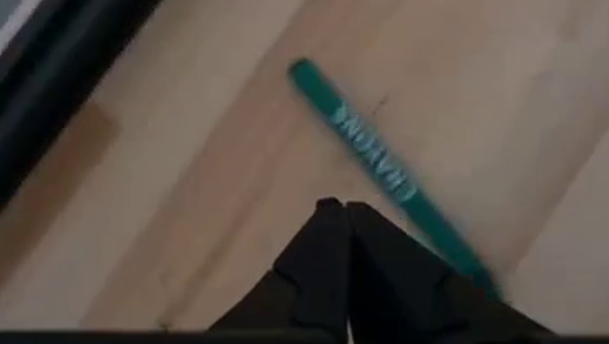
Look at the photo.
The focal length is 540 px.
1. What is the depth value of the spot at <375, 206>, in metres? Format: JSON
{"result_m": 0.151}
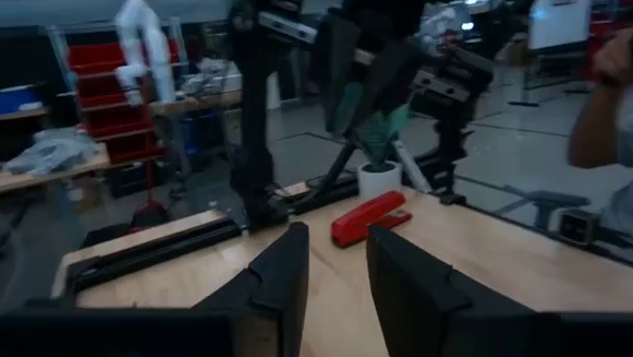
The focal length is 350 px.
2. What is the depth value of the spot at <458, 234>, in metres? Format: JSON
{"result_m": 0.646}
